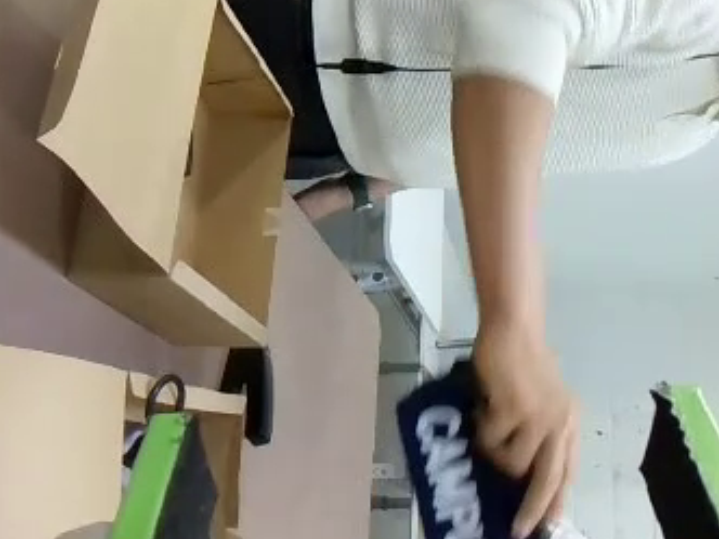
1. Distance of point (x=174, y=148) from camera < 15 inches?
no
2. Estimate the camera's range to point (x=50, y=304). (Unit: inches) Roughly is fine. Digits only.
21
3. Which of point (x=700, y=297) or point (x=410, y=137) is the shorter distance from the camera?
point (x=410, y=137)
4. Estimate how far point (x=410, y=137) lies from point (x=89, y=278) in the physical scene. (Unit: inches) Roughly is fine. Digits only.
20
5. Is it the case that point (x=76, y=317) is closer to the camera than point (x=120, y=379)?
no
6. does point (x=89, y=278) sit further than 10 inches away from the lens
yes
